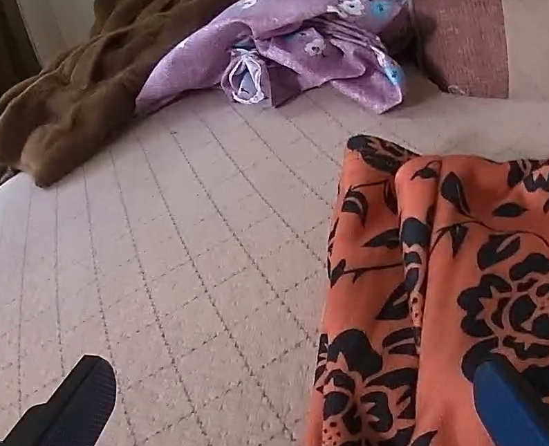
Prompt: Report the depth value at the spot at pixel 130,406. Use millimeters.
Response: 195

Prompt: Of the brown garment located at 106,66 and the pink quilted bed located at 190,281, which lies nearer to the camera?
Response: pink quilted bed

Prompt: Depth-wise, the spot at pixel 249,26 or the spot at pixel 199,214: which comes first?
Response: spot at pixel 199,214

